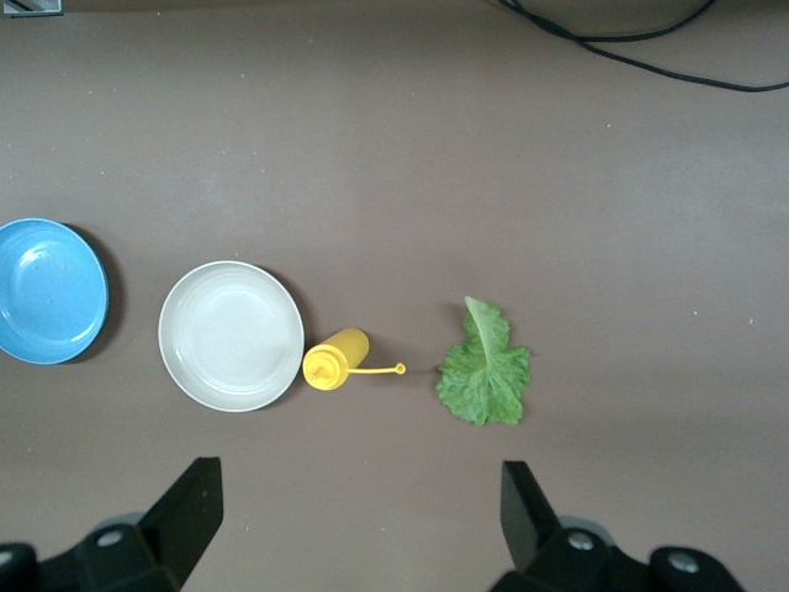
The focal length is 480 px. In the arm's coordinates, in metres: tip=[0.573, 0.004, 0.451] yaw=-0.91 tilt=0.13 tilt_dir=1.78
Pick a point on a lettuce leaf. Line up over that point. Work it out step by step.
Lettuce leaf: pixel (485, 369)
Going straight down, the gripper lands at: (426, 323)
Offset right in the picture ≈ 0.072 m
Offset up in the picture ≈ -0.055 m
Picture right, in the arm's axes = (cos(yaw), sin(yaw)) = (cos(-0.91), sin(-0.91)) = (0.614, -0.790)
Picture up, in the arm's axes = (-sin(yaw), cos(yaw)) = (0.790, 0.614)
Move = offset right × picture right + offset up × picture up = 0.072 × (0.614, -0.790) + (-0.055) × (0.790, 0.614) = (0.001, -0.091) m
New position = tip + move = (0.573, 0.004) + (0.001, -0.091) = (0.574, -0.087) m
Distance to move = √(0.001² + (-0.091)²) = 0.091 m
Lined up before moving (within 0.02 m)? 0.091 ≥ 0.02, so no
